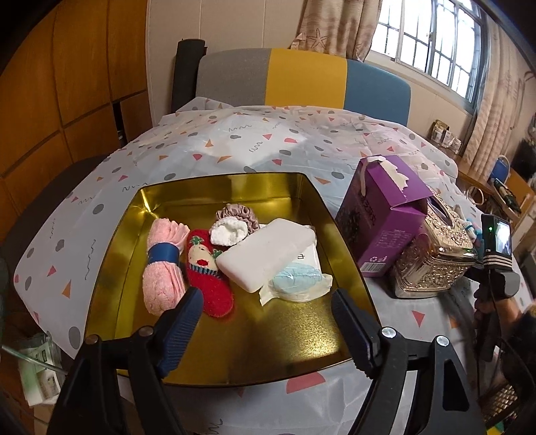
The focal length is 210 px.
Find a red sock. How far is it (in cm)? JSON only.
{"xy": [208, 271], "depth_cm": 20.0}
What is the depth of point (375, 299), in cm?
22.5
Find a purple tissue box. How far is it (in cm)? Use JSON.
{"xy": [382, 214], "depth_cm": 18.2}
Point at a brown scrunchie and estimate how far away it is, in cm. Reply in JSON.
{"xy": [239, 210], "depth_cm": 23.9}
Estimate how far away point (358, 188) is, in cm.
23.4
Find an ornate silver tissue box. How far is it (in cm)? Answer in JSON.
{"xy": [436, 264], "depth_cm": 17.4}
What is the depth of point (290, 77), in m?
0.75
